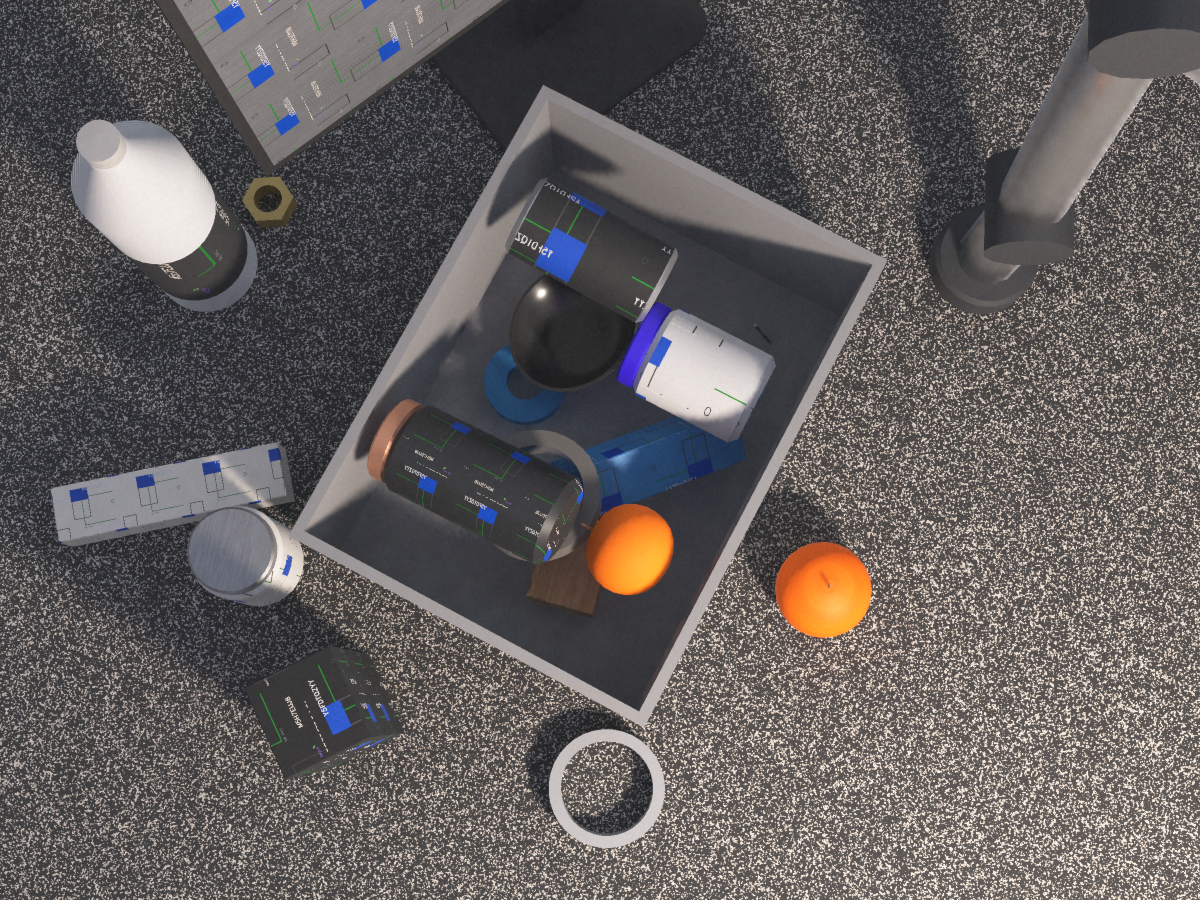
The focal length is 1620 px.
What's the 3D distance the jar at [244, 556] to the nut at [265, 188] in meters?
0.3 meters
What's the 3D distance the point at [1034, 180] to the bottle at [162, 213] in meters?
0.6 meters
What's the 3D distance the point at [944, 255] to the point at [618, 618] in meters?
0.4 meters
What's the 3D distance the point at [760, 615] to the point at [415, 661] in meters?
0.3 meters
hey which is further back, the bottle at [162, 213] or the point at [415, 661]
The point at [415, 661]
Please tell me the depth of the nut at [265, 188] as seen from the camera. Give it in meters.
1.4 meters
